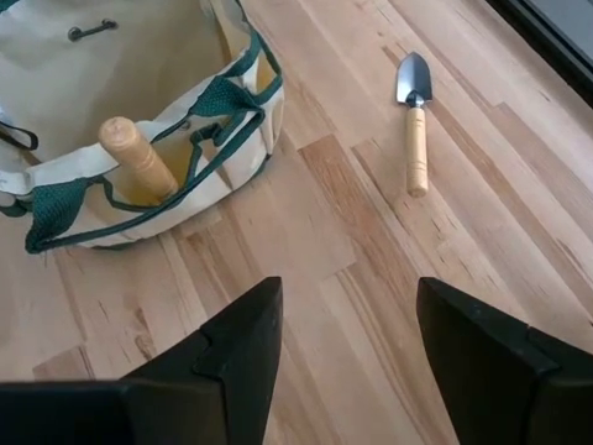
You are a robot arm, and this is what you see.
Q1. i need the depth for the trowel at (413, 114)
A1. About 14.3 in from the camera.

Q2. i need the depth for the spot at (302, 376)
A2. About 11.8 in from the camera.

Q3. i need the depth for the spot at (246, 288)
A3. About 12.9 in from the camera.

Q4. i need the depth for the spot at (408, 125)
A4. About 14.3 in from the camera.

